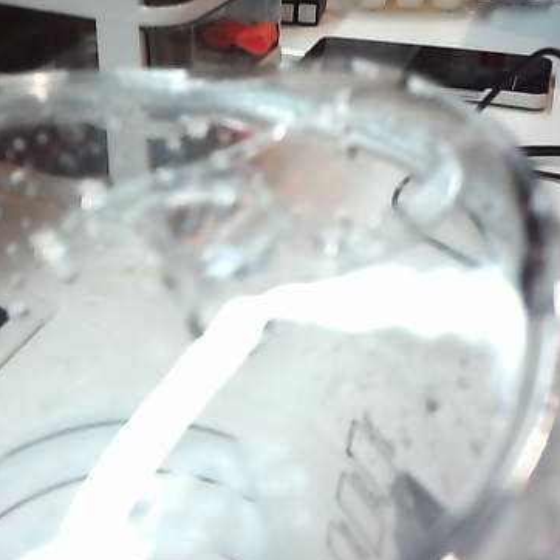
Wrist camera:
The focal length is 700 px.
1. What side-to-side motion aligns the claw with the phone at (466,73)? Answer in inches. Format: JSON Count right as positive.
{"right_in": 7.7}
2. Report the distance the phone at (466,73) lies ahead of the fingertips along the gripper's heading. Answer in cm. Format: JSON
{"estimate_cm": 39.5}
